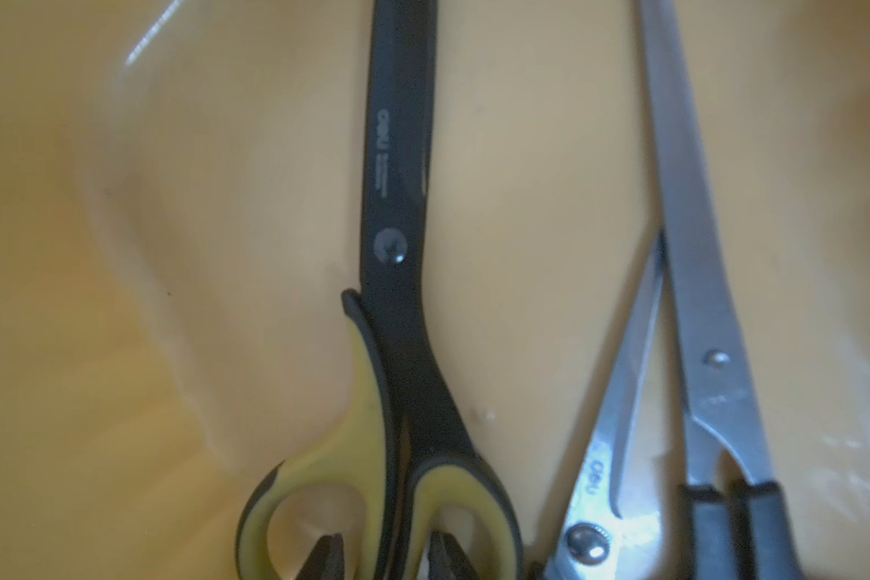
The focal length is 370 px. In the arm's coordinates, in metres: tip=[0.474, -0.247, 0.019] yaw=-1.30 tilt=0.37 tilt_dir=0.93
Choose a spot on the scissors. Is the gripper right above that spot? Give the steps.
Scissors: pixel (401, 406)
Where the gripper would land: (391, 542)
Error right in the image ≈ 0.002 m
Error up in the image ≈ 0.035 m
Image right, in the arm's axes = (cos(yaw), sin(yaw)) = (cos(-1.30), sin(-1.30)) = (0.267, -0.964)
Image up, in the arm's axes = (-sin(yaw), cos(yaw)) = (0.964, 0.267)
Move = error right × image right + error up × image up = 0.002 × (0.267, -0.964) + 0.035 × (0.964, 0.267) = (0.034, 0.007) m
New position = tip + move = (0.474, -0.247) + (0.034, 0.007) = (0.508, -0.240) m
Distance to move = √(0.034² + 0.007²) = 0.035 m
Lined up (within 0.02 m)? 0.035 ≥ 0.02, so no
